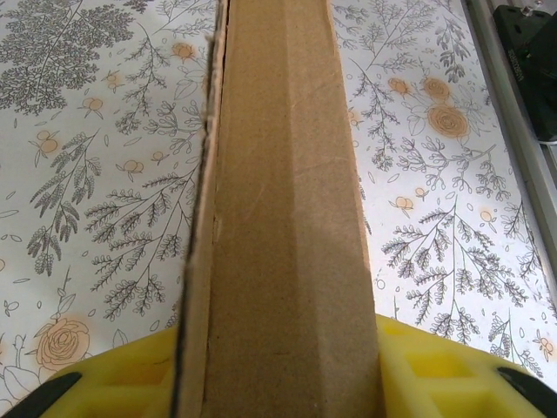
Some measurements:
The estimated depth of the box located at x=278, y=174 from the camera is 0.084 metres.
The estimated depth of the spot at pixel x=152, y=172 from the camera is 0.243 metres.
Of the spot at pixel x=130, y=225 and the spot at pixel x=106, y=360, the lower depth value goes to the spot at pixel x=106, y=360.
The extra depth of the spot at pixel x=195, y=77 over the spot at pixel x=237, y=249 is 0.215 metres.
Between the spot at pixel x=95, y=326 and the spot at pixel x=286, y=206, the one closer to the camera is the spot at pixel x=286, y=206.
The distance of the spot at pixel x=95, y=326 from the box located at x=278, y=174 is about 0.169 metres.
